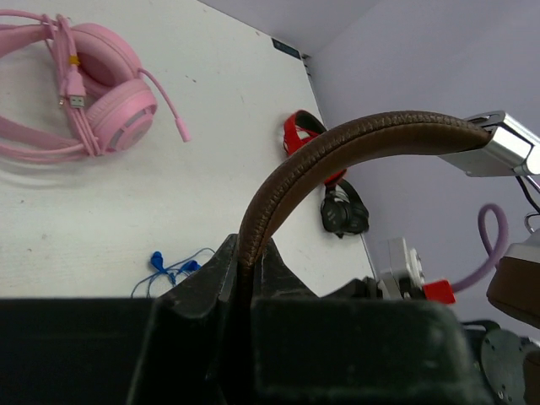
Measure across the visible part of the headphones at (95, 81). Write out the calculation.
True span ≈ 15.6 cm
Opposite edges: (95, 24), (95, 156)
Span in the image = 156 - 24 = 132 px
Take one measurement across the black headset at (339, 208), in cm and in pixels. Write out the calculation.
True span ≈ 9.3 cm
Opposite edges: (321, 213), (362, 203)
Span in the image = √((362 - 321)² + (213 - 203)²) = 42 px
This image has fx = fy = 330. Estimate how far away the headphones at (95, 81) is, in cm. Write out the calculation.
Depth = focal length · true span / span in the image = 330 · 15.6 / 132 = 39.0 cm
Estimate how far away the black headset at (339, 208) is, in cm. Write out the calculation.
Depth = focal length · true span / span in the image = 330 · 9.3 / 42 = 73.1 cm
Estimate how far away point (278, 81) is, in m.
0.79
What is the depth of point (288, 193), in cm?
11.1
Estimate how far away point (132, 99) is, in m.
0.38
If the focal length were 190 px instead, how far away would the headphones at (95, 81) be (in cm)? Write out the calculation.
Depth = focal length · true span / span in the image = 190 · 15.6 / 132 = 22.5 cm
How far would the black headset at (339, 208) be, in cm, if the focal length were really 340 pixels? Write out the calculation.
Depth = focal length · true span / span in the image = 340 · 9.3 / 42 = 75.3 cm
